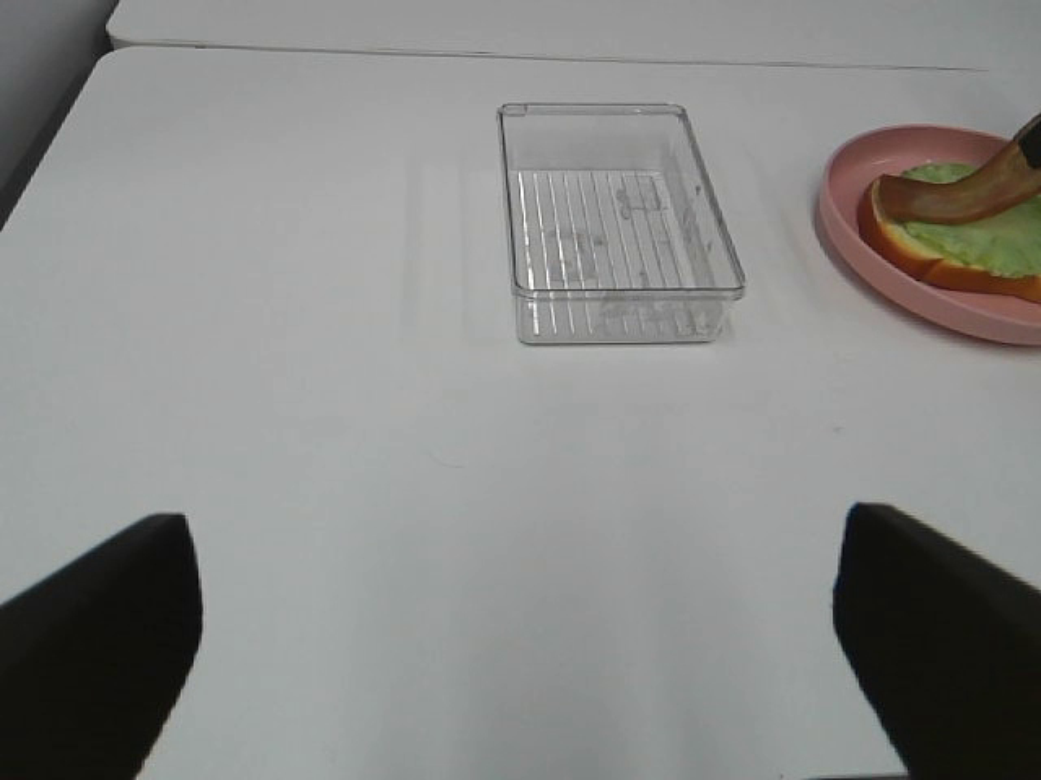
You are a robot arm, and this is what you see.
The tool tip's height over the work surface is 0.239 m.
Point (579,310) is 0.025 m above the work surface.
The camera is 0.350 m above the work surface.
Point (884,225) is 0.030 m above the work surface.
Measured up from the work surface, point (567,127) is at 0.031 m.
